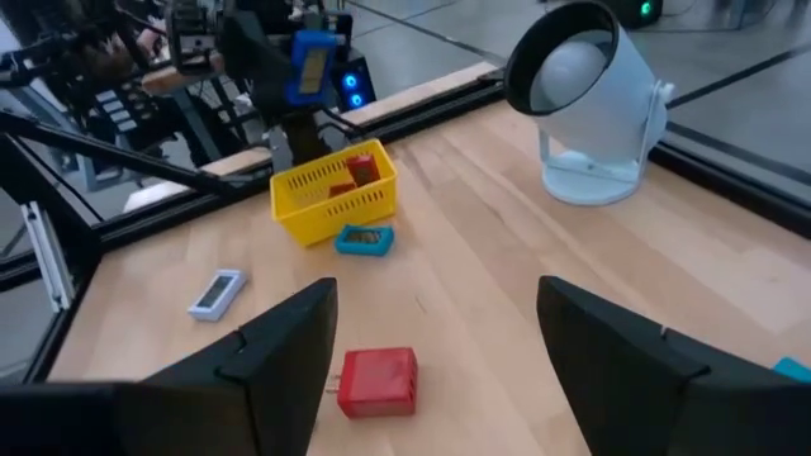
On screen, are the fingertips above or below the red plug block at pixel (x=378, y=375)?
Above
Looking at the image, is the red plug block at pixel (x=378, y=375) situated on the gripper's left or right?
Left
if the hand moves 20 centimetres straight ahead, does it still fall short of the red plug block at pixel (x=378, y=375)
Nope
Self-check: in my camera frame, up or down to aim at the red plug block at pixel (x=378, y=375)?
Down
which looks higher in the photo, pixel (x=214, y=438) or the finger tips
The finger tips
